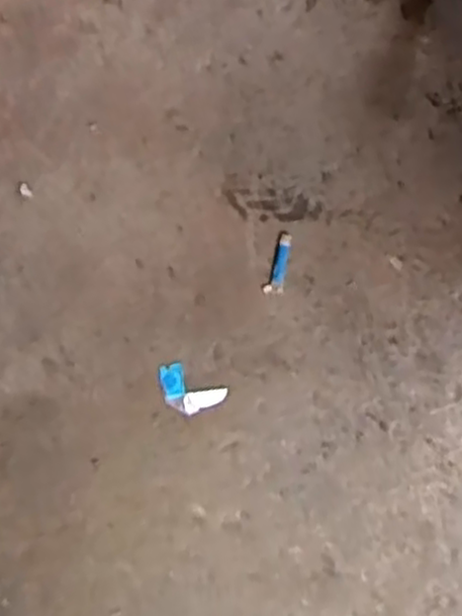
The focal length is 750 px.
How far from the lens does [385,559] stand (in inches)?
18.67

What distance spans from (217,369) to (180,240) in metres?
0.096

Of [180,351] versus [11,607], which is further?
[180,351]

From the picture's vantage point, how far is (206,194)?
548 mm

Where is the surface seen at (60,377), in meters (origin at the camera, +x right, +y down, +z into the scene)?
(-0.114, 0.045, 0.514)

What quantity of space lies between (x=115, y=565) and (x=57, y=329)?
0.156 metres

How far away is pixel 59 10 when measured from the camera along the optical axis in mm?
601

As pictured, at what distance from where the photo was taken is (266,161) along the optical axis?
0.561 m

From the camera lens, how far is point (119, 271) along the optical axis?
535mm

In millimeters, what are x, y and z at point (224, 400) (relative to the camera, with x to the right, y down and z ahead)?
(-4, 60, 506)

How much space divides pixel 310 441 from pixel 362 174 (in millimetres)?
201

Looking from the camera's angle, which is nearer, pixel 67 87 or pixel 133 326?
pixel 133 326

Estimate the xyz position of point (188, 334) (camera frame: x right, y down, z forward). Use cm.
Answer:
(-2.9, 1.7, 52.1)

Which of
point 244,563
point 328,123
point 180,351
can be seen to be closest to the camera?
point 244,563

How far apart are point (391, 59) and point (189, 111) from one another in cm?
17.0

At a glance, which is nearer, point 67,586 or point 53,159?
point 67,586

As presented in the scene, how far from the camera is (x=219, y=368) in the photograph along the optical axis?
0.514 meters

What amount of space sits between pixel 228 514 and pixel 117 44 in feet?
1.231

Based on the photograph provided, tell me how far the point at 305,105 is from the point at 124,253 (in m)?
0.185

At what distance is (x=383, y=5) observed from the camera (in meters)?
0.597

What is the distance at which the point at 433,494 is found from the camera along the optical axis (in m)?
0.489

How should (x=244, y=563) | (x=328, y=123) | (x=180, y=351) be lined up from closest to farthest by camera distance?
1. (x=244, y=563)
2. (x=180, y=351)
3. (x=328, y=123)

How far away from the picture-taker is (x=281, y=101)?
57.6cm
